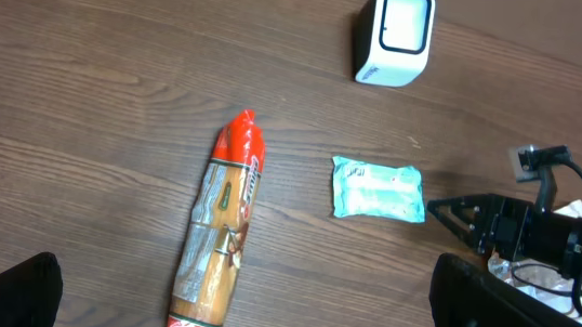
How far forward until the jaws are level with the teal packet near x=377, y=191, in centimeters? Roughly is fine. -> ~33 cm
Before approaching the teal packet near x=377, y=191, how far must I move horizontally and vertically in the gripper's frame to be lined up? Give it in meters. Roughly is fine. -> 0.18 m right, then 0.19 m down
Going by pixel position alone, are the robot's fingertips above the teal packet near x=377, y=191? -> no
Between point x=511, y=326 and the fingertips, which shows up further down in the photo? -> point x=511, y=326
